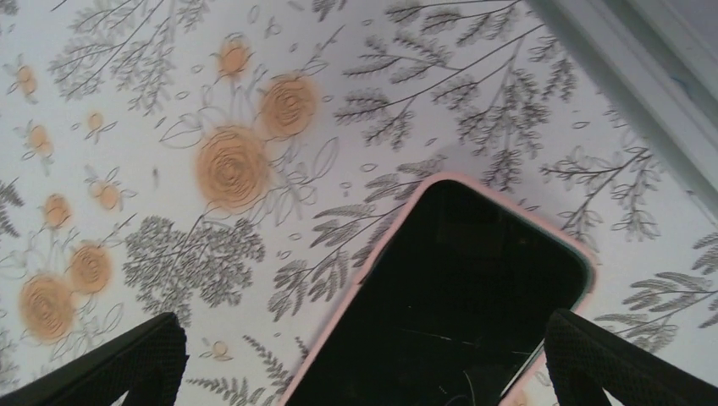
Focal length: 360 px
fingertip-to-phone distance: 2.4 inches.
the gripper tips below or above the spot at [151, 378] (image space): Above.
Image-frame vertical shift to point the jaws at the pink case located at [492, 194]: Up.
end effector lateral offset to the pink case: 1.9 inches right.
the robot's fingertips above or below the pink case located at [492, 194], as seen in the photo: Below.
